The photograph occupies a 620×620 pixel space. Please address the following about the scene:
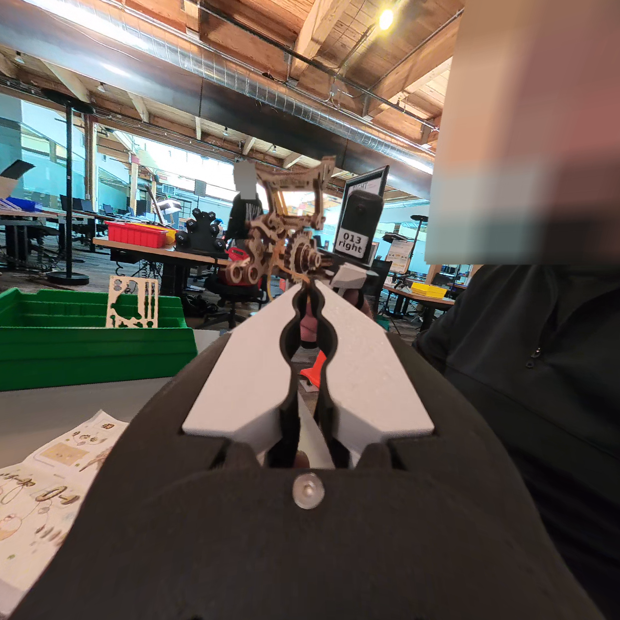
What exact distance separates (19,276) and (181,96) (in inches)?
114.70

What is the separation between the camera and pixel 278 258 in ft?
0.56

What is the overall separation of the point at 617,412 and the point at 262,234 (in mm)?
317

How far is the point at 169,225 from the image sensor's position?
322.0cm

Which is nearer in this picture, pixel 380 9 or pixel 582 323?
pixel 582 323

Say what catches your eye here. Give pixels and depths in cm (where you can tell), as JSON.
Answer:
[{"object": "punched-out wooden sheet", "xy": [132, 301], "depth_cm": 58.0}, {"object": "green bin", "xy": [84, 342], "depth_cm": 39.0}, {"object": "instruction sheet", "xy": [43, 470], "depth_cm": 27.2}, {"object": "thin yellowish band", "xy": [294, 275]}]

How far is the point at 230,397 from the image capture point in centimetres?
7.1

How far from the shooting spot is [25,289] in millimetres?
2569

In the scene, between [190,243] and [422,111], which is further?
[422,111]

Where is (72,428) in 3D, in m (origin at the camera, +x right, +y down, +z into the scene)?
(-0.302, 0.151, 0.331)

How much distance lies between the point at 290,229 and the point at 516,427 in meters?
0.30

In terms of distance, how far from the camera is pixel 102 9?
2.52 metres

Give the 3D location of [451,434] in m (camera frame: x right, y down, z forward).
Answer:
(0.034, 0.030, 0.062)

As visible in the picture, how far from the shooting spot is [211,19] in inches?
119.98

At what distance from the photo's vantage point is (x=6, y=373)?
36.1cm

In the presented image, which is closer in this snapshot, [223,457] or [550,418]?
[223,457]

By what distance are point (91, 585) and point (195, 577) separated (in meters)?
0.01

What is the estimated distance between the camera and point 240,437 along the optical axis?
0.06 meters
